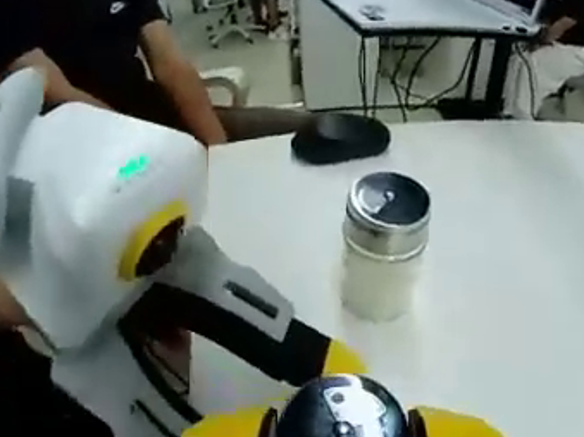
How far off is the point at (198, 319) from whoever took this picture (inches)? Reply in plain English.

That's 6.0 in.

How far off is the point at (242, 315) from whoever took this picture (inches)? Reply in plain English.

That's 5.9 in.

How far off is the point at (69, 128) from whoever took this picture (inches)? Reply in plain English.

That's 3.3 in.

